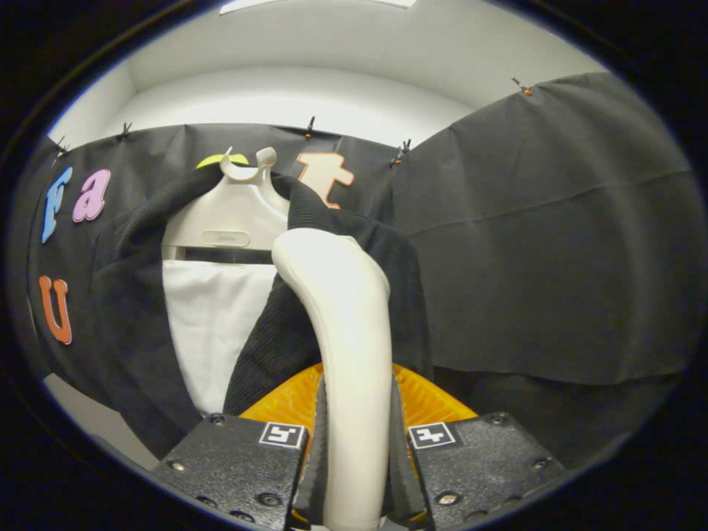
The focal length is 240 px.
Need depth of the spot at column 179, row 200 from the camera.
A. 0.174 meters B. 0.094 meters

A

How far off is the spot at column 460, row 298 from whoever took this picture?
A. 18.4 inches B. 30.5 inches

A

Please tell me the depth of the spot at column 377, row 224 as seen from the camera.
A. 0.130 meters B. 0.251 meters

B

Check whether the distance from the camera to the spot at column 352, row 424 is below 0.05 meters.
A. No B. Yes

A

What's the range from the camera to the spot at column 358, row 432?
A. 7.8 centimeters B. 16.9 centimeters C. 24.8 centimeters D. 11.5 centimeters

A

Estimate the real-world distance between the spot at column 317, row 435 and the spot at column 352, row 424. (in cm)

2.4 centimeters

